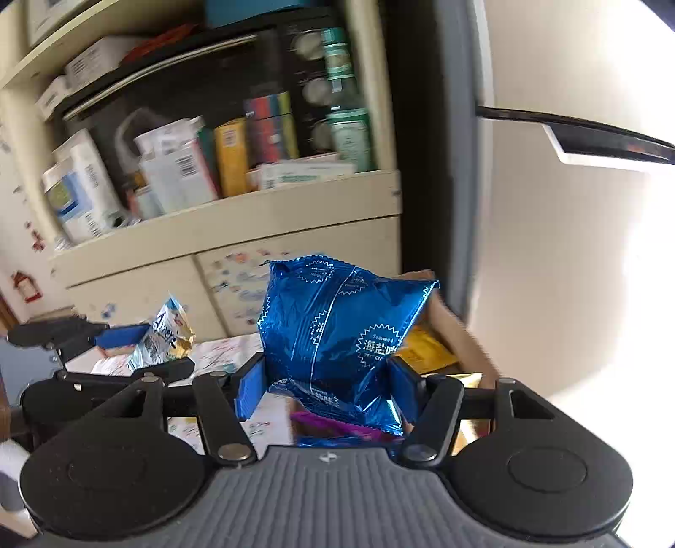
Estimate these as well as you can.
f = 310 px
Judging from the image, how far is pixel (x=298, y=192) from pixel (x=589, y=184)? Use mm. 357 mm.
i need the depth for pixel (x=298, y=192)
Use mm. 352 mm.
How far is pixel (x=519, y=95) to pixel (x=310, y=391)? Use mm. 299 mm.
Let me know the depth of pixel (x=589, y=184). Use mm. 259 mm.
Report the depth value at pixel (x=144, y=399). Use mm. 75 mm.
Camera distance of pixel (x=232, y=95)? Use mm. 344 mm.
